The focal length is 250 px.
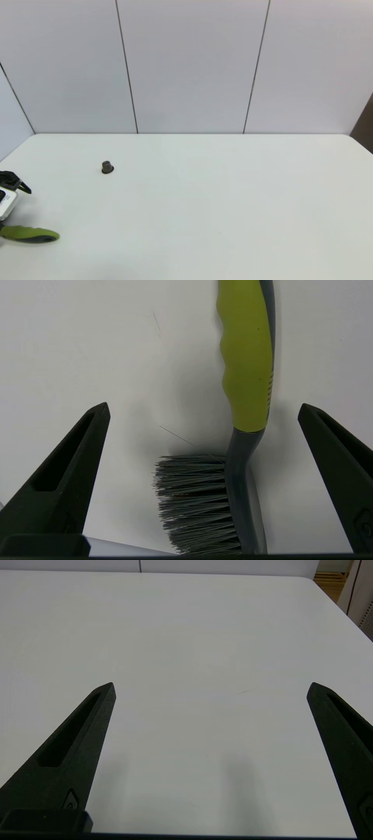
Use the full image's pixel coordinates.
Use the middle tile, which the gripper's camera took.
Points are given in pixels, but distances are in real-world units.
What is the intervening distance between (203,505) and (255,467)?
52 millimetres

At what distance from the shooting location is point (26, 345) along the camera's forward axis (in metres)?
0.208

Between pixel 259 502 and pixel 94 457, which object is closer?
pixel 94 457

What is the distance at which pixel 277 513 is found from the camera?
8.75 inches

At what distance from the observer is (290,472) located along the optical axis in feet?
0.633

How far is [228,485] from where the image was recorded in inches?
6.84

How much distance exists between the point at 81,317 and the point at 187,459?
0.128 meters

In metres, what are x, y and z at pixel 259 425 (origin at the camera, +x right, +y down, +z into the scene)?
(0.043, 0.003, 0.148)

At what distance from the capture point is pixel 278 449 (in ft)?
0.609

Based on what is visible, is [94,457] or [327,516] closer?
[94,457]

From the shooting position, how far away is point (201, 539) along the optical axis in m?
0.197

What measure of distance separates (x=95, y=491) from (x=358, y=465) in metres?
0.282

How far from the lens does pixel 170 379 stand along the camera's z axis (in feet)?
0.596

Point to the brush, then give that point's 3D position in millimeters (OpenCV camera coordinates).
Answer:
(245,378), at (32, -23, 134)

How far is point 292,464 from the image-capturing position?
0.188m

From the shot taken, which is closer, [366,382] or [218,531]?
[366,382]

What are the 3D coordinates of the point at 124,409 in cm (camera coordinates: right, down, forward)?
(-5.2, -0.9, 21.2)

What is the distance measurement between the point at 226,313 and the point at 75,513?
0.361 ft
